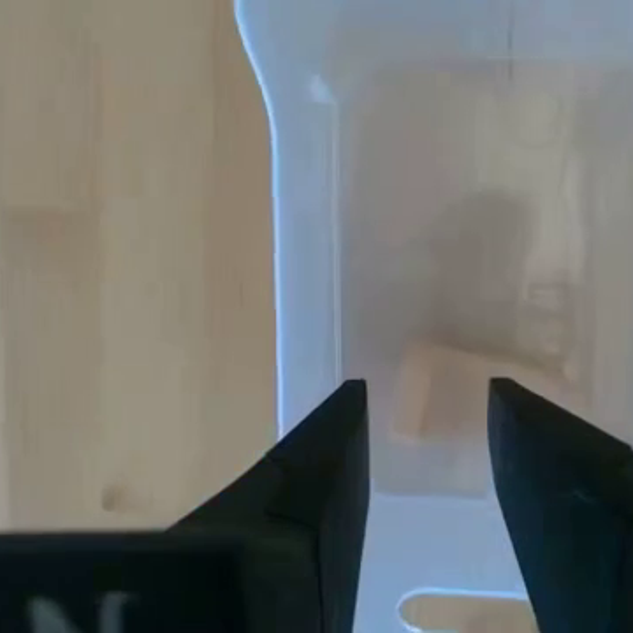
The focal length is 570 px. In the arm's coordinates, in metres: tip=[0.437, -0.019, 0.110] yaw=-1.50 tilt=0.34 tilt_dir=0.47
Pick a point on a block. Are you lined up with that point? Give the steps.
Block: pixel (431, 391)
Going straight down, the gripper lands at: (441, 345)
Gap right in the picture ~ -0.003 m
Gap up in the picture ~ -0.019 m
Picture right, in the arm's axes = (cos(yaw), sin(yaw)) = (cos(-1.50), sin(-1.50)) = (0.071, -0.997)
Picture up, in the arm's axes = (-sin(yaw), cos(yaw)) = (0.997, 0.071)
Move = gap right * picture right + gap up * picture up = -0.003 * (0.071, -0.997) + (-0.019) * (0.997, 0.071) = (-0.019, 0.002) m
Target = tip + move = (0.437, -0.019) + (-0.019, 0.002) = (0.418, -0.017) m
Length of the move = sqrt((-0.019)**2 + 0.002**2) = 0.019 m
Lined up (within 0.02 m)? 0.019 < 0.02, so yes
